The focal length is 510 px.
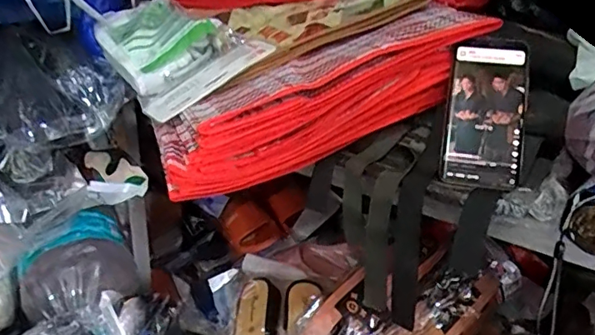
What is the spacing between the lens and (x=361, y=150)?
1.820 feet

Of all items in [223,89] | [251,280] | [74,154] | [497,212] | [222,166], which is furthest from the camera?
[251,280]

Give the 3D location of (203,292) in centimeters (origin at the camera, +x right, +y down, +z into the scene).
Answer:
(-20.4, 27.2, 110.0)

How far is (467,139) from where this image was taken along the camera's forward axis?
0.502m

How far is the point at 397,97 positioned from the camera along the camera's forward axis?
536 millimetres

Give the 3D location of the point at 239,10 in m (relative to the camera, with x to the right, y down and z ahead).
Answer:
(-0.086, -0.232, 0.748)

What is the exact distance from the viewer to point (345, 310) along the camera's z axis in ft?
2.034

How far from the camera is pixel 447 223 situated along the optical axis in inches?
19.19

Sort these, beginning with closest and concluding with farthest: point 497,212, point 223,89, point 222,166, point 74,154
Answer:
point 497,212, point 222,166, point 223,89, point 74,154

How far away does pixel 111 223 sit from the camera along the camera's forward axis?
88.9 cm

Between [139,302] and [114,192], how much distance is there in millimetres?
175

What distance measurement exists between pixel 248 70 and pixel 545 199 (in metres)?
0.325

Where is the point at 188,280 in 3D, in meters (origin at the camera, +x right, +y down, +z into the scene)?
(-0.245, 0.254, 1.142)

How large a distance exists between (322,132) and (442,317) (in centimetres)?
30.4

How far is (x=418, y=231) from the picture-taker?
1.610ft

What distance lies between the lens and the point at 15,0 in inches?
27.07

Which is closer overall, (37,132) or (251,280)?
(37,132)

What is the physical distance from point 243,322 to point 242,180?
1.100 feet

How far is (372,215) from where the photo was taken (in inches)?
20.36

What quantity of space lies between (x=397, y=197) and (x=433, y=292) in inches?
8.57

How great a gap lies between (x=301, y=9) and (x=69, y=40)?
0.328 m

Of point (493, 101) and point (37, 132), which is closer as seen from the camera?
point (493, 101)

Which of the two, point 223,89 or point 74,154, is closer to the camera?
point 223,89
